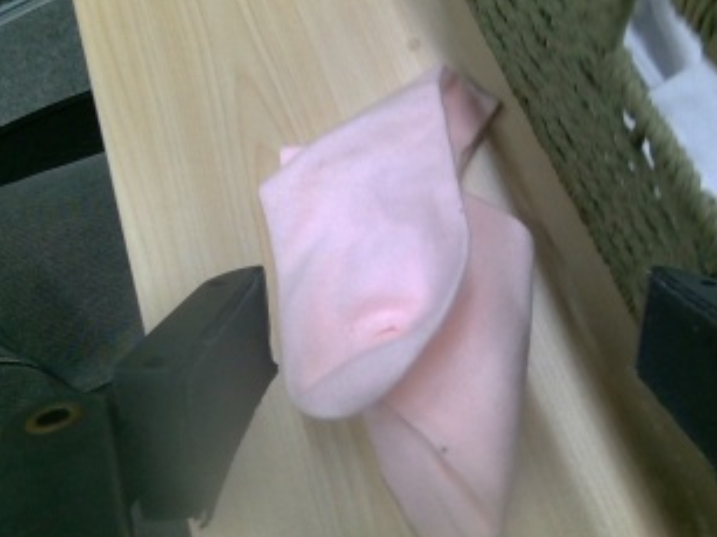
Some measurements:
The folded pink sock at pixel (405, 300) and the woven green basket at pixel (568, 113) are 8.2 cm apart.
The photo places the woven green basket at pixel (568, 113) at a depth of 16.1 cm.
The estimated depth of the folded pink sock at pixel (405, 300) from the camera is 16.8 cm.
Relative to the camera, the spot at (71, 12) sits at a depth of 123.3 cm.
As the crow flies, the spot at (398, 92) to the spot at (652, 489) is 17.2 cm.
